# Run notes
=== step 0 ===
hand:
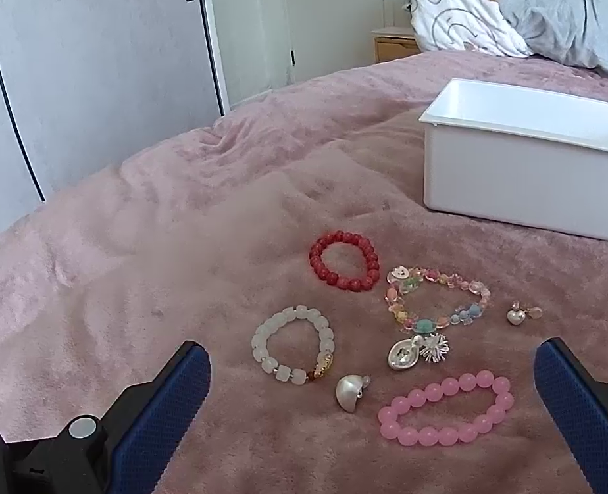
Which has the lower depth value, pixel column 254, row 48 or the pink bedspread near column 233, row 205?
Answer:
The pink bedspread near column 233, row 205
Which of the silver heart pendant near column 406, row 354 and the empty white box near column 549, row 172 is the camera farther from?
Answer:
The empty white box
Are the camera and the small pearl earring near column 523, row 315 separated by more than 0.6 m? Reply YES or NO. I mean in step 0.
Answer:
NO
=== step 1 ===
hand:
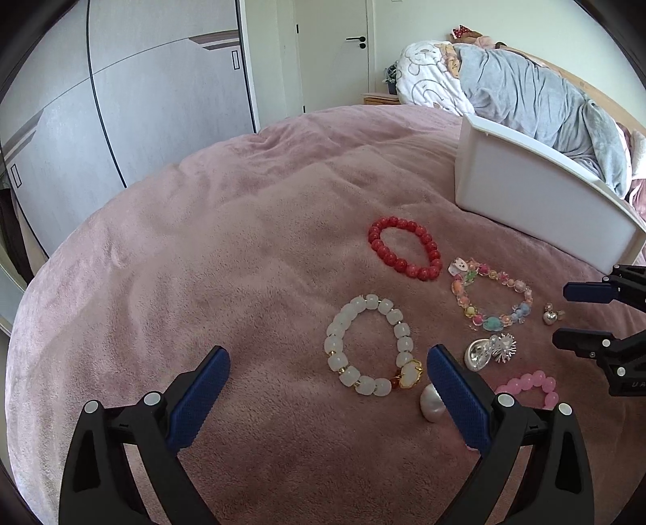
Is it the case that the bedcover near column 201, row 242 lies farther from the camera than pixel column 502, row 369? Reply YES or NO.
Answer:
YES
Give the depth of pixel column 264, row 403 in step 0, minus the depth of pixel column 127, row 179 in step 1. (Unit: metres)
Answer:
-0.725 m
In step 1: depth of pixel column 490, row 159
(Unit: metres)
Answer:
0.188 m
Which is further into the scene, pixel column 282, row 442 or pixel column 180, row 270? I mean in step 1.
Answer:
Pixel column 180, row 270
